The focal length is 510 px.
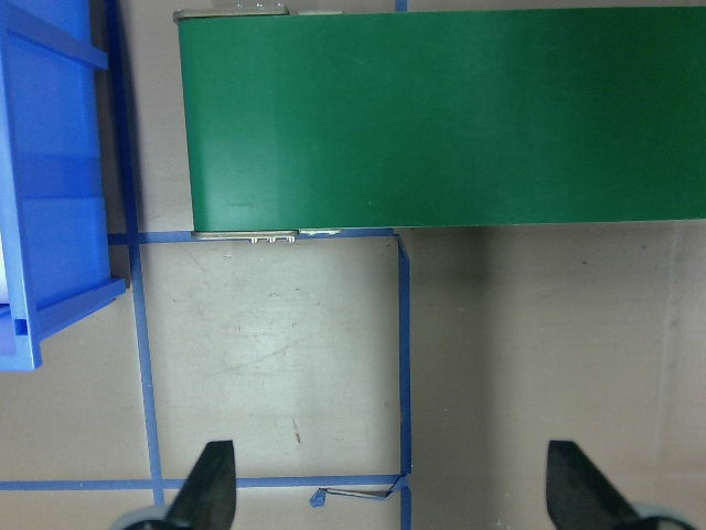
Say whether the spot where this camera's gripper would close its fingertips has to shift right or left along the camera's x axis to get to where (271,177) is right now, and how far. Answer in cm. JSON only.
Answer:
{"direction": "left", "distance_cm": 7.4}

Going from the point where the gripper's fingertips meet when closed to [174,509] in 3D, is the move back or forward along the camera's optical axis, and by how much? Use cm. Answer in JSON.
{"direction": "back", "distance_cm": 4.9}

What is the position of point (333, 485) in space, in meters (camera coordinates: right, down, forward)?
(-0.021, 0.210, 0.493)

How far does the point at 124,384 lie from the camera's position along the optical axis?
0.48 meters

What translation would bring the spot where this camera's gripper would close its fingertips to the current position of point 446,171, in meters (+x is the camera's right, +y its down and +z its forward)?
(0.054, -0.127, 0.215)

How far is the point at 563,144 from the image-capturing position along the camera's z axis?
37.2 centimetres

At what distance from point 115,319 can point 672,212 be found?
18.52 inches

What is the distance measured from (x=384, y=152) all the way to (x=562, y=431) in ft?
1.03

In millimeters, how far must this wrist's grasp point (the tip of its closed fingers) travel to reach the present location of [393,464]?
355

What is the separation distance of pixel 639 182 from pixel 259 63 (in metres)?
0.29

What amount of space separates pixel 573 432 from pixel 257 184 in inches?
14.47

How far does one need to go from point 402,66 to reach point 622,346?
1.048 ft

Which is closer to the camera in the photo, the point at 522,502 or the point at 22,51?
the point at 22,51

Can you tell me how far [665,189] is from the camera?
0.38 meters

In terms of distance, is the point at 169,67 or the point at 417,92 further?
the point at 169,67

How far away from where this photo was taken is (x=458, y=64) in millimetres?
363

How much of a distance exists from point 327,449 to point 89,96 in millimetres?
372

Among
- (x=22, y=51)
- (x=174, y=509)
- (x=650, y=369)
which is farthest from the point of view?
(x=650, y=369)

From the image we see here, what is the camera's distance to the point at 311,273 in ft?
1.50

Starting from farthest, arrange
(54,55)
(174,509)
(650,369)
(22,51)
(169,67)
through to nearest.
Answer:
(650,369)
(169,67)
(54,55)
(22,51)
(174,509)

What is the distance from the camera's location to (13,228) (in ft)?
1.03

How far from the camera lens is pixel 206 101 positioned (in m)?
0.37

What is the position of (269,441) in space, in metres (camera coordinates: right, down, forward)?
(-0.082, 0.165, 0.486)

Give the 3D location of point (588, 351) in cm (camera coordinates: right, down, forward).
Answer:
(21.4, 7.8, 47.0)

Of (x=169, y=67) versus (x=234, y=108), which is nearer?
(x=234, y=108)

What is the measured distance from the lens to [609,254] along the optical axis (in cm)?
45.4

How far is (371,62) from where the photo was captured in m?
0.36
